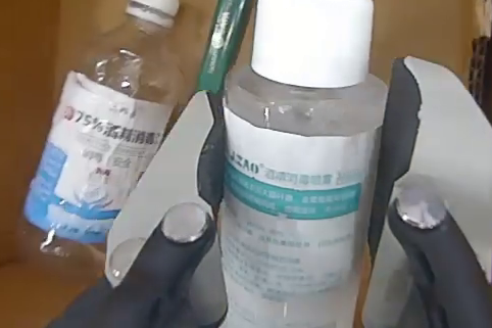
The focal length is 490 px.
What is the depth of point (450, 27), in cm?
28.0
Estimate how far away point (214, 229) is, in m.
0.088
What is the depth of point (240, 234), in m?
0.117
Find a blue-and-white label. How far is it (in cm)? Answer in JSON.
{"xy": [85, 160], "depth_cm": 27.3}
